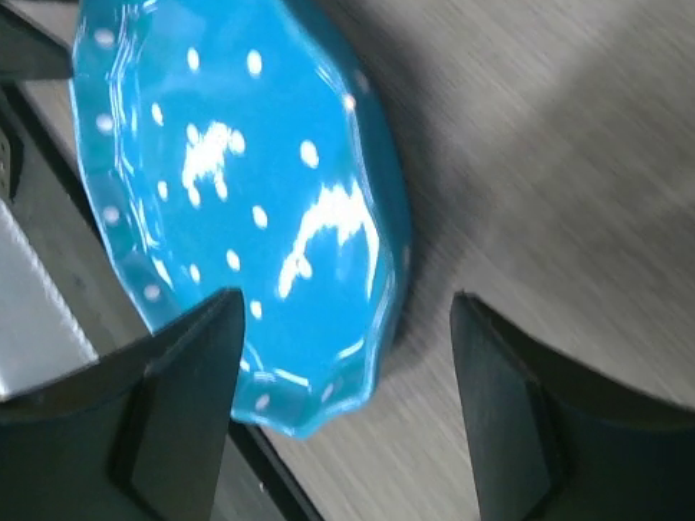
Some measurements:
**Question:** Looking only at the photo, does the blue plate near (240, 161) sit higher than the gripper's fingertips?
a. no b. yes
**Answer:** b

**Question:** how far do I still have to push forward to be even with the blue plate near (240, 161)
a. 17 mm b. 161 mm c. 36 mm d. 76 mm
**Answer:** d

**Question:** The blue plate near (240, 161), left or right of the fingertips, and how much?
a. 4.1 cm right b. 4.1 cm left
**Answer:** b

